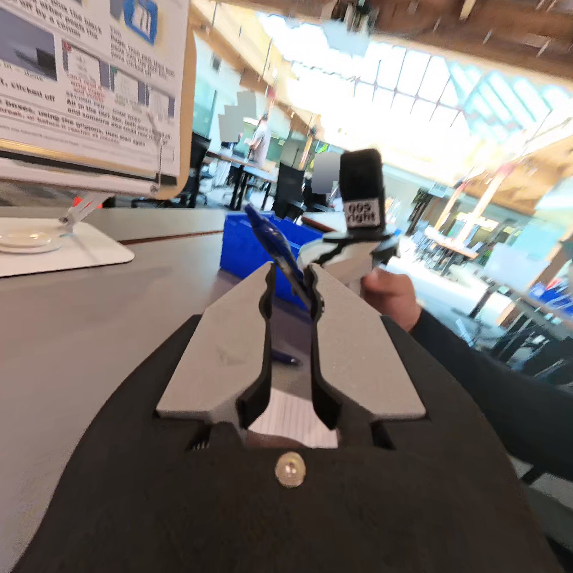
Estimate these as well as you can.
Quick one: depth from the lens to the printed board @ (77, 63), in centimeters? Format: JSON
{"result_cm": 26}

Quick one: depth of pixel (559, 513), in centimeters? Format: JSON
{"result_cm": 43}

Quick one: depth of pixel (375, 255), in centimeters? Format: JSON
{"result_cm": 21}

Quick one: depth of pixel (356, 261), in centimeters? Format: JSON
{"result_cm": 19}

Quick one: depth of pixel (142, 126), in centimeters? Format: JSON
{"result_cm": 33}

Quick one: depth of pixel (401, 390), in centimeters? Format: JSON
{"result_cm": 7}

